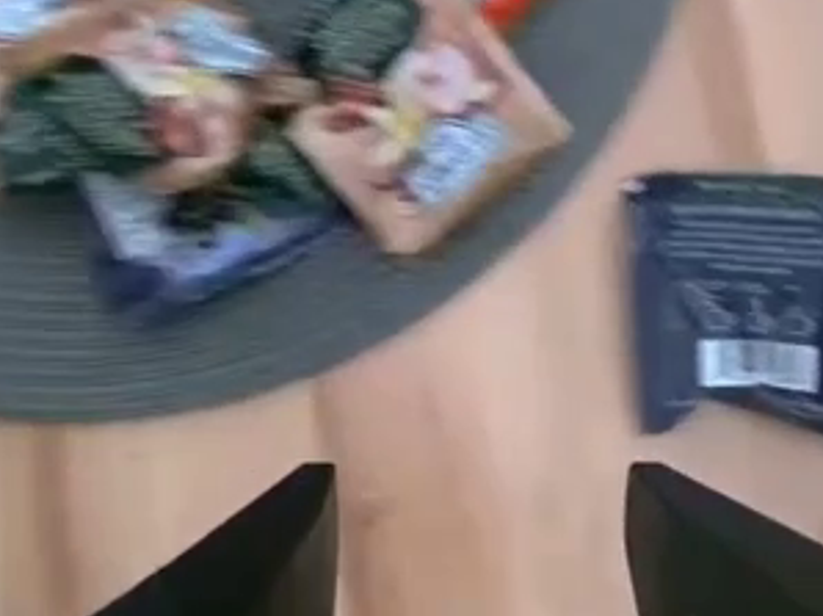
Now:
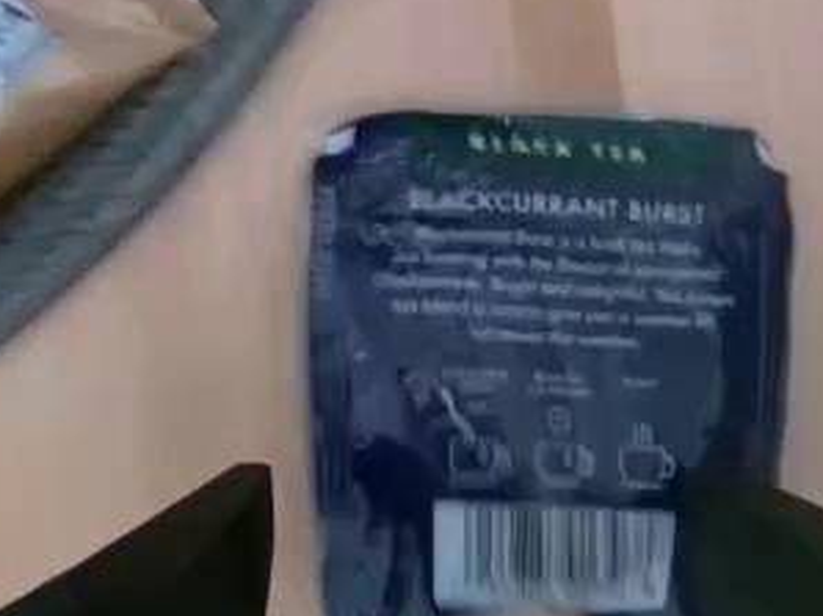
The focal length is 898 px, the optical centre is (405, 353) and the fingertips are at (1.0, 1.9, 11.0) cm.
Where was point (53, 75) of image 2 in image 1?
[505, 156]
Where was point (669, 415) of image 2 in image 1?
[807, 302]
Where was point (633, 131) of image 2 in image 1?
[775, 180]
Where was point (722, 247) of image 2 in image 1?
out of view
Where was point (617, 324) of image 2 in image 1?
[780, 263]
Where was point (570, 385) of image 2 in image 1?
[758, 288]
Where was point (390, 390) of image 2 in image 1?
[674, 290]
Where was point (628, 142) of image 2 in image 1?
[774, 185]
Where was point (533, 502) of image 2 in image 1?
[747, 339]
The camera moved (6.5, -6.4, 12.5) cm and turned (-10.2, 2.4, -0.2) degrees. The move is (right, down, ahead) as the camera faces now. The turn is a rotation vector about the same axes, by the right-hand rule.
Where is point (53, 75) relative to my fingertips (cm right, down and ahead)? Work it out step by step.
Same point in image 1: (505, 156)
Lens distortion: small
Corrected for the turn = (505, 156) rotated by (10.2, -2.4, 0.2) degrees = (473, -19)
Disparity in x = 473 - 53 = 420 px
Pixels from centre = 473 - 405 = 68 px
Depth = (focal length * move right - pixels from centre * move ahead) / disparity = (898 * 6.5 - 68 * 12.5) / 420 = (5837 - 850) / 420 = 4987 / 420 = 11.9 cm
Right of the camera = (x - centre x) * depth / focal length = (53 - 405) * 11.9 / 898 = -4.7 cm
Down from the camera = (y - centre y) * depth / focal length = (75 - 353) * 11.9 / 898 = -3.7 cm
Offset = (right, down, depth) - fingertips = (-4.7, -3.7, 11.9) - (1.0, 1.9, 11.0) = (-5.7, -5.6, 0.9) cm
Would the fingertips close on that exact spot? no
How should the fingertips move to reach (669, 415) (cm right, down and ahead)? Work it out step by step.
Same point in image 1: (807, 302)
Lens distortion: small
Corrected for the turn = (807, 302) rotated by (10.2, -2.4, 0.2) degrees = (773, 142)
Disparity in y = 142 - 415 = -273 px
Pixels from centre = 142 - 353 = -211 px
Depth = (focal length * move down - pixels from centre * move ahead) / disparity = (898 * (-6.4) - (-211) * 12.5) / (-273) = (-5747.2 - (-2637.5)) / (-273) = -3109.7 / (-273) = 11.4 cm
Right of the camera = (x - centre x) * depth / focal length = (669 - 405) * 11.4 / 898 = 3.4 cm
Down from the camera = (y - centre y) * depth / focal length = (415 - 353) * 11.4 / 898 = 0.8 cm
Offset = (right, down, depth) - fingertips = (3.4, 0.8, 11.4) - (1.0, 1.9, 11.0) = (2.4, -1.1, 0.4) cm
Would the fingertips close on that exact spot? maybe
